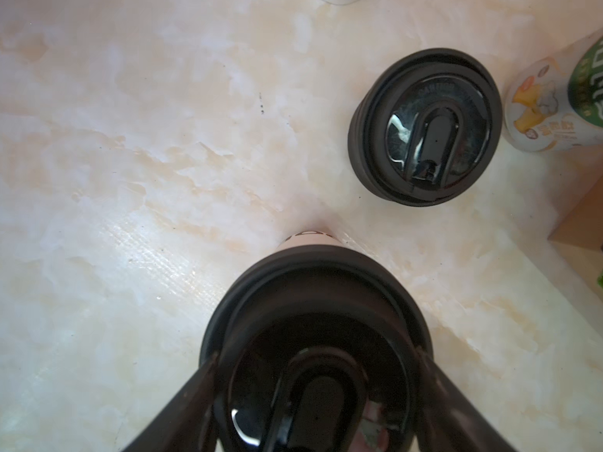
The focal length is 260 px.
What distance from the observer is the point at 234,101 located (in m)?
0.198

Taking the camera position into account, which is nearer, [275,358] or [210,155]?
[275,358]

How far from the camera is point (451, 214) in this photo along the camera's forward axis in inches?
8.40

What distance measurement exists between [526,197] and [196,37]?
29.0 centimetres

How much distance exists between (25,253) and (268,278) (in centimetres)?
23.0

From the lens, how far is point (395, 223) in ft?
0.702

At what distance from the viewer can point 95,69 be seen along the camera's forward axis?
0.633 feet

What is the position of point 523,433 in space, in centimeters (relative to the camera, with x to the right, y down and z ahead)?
(21.6, 18.9, 24.7)

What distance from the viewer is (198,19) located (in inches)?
7.43

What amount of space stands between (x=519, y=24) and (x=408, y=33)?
3.61 inches

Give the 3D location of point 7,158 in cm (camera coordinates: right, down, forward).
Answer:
(-21.3, -4.6, 20.1)

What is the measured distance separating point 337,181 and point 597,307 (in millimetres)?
269

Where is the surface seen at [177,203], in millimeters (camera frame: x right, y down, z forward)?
(-96, -17, 208)

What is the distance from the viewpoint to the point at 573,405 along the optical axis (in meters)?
0.244

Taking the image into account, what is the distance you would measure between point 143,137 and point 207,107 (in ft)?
0.174

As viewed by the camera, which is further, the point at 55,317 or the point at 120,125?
the point at 55,317

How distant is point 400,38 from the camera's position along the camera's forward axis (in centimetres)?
19.2

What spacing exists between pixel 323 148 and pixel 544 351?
10.67 inches

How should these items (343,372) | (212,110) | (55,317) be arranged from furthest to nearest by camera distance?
(55,317)
(212,110)
(343,372)

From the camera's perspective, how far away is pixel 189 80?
0.639ft

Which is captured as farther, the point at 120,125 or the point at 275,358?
the point at 120,125

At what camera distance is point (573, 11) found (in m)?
0.191

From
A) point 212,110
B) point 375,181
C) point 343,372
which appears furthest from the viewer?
point 212,110
